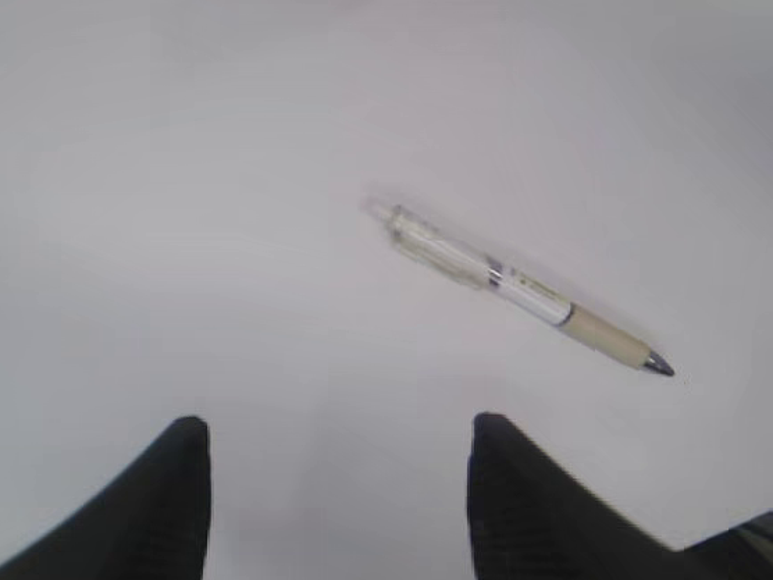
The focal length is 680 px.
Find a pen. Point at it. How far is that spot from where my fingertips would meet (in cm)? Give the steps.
Where the fingertips would meet: at (341, 465), depth: about 12.0 cm
Pen: at (416, 238), depth: about 27.4 cm
Ahead = object depth - fingertip depth = 27.4 - 12.0 = 15.4 cm
Right of the fingertips: about 3.3 cm
Down from the fingertips: about -5.0 cm
Total distance = sqrt(ahead^2 + right^2 + down^2) = sqrt(15.4^2 + 3.3^2 + (-5.0)^2) = 16.5 cm
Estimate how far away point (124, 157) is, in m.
0.269
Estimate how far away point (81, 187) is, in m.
0.267
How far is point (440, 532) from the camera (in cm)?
28.2
